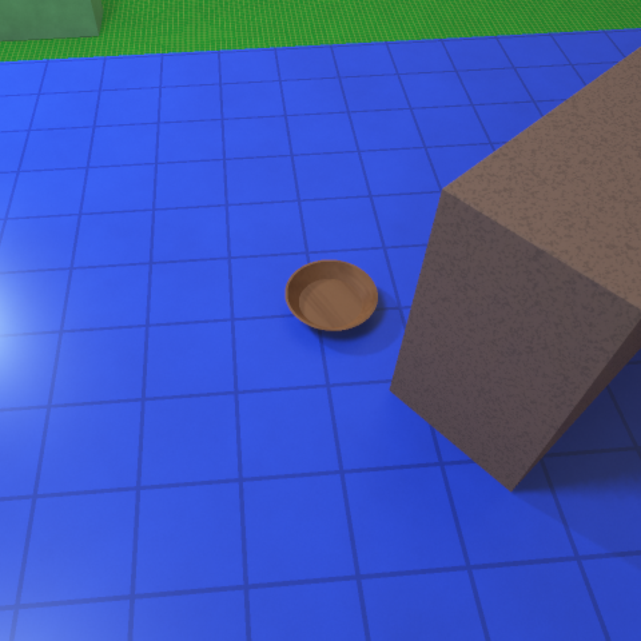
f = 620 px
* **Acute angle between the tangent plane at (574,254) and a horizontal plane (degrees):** 0
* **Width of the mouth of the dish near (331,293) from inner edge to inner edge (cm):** 5.0
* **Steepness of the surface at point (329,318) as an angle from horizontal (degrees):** 0
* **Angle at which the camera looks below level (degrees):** 52
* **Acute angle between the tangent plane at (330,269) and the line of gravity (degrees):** 41
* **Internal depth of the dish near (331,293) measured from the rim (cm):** 0.8
